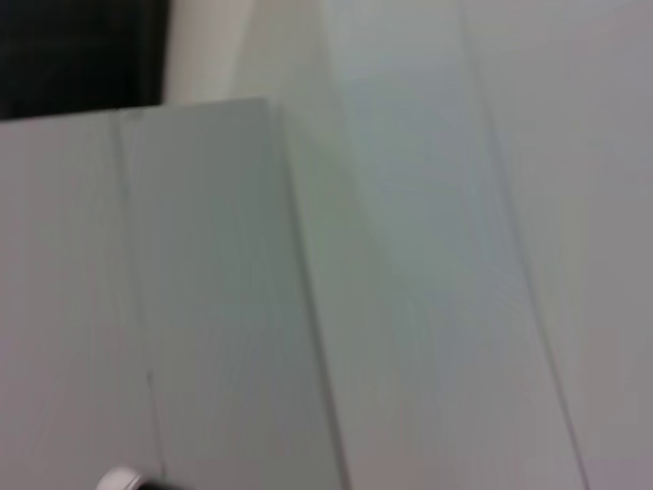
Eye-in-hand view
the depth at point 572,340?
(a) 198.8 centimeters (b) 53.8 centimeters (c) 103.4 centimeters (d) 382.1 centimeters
(b)
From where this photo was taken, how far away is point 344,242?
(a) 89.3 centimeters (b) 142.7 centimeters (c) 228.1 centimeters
(a)
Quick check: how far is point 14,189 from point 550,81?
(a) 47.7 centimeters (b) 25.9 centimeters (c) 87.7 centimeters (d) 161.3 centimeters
(c)
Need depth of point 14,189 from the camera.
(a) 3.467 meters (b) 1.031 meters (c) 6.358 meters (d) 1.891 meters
(b)
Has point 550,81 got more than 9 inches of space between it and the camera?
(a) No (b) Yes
(b)
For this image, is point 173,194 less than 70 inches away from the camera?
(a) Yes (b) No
(a)
